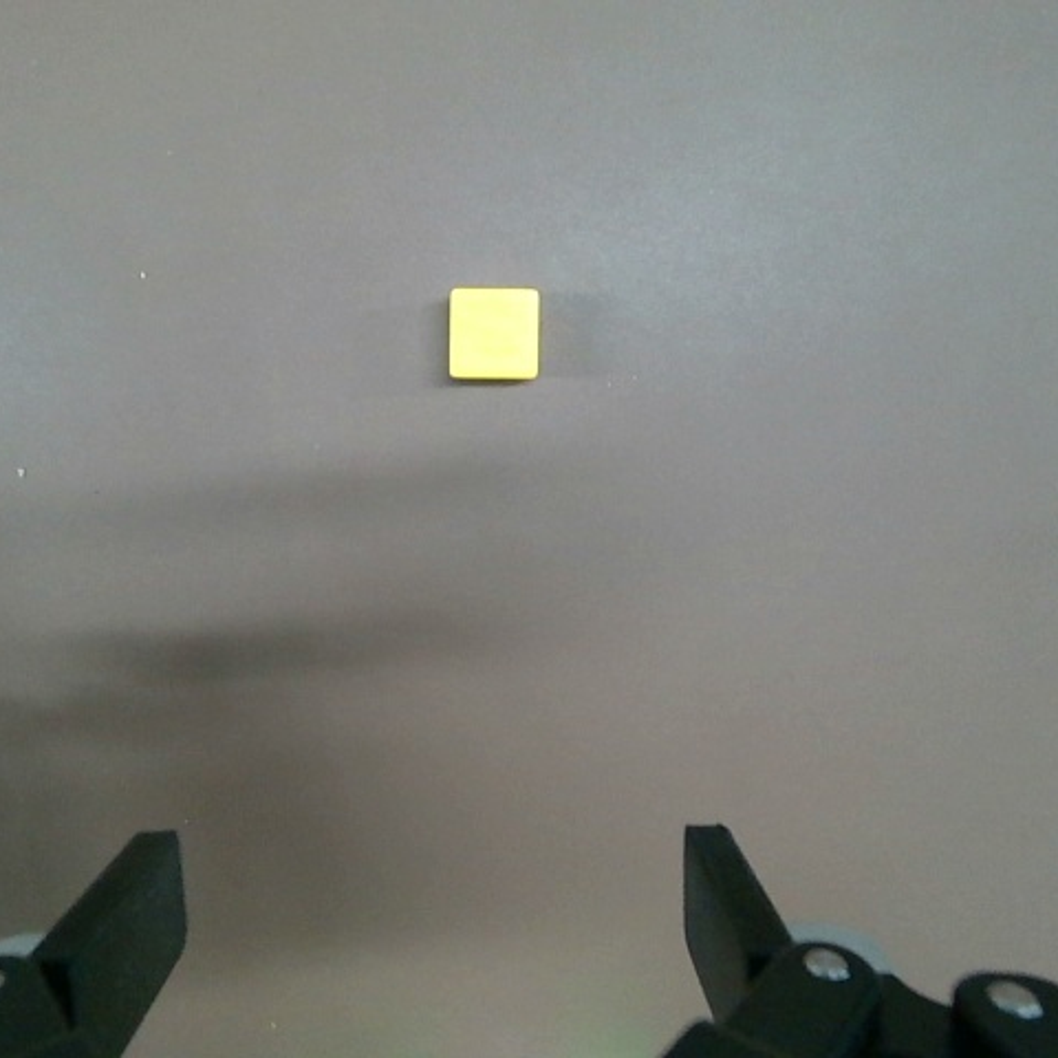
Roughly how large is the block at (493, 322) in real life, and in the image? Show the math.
Actual size ≈ 5.1 cm
Opposite edges: (493, 287), (493, 380)
Apparent size = 380 - 287 = 93 px
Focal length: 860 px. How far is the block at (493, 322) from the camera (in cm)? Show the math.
Distance = focal length · actual size / apparent size = 860 · 5.1 / 93 = 47.2 cm
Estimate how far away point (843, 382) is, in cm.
52.5
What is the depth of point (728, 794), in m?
0.585
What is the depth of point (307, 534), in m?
0.559
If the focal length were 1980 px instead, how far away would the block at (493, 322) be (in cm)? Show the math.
Distance = focal length · actual size / apparent size = 1980 · 5.1 / 93 = 108.6 cm
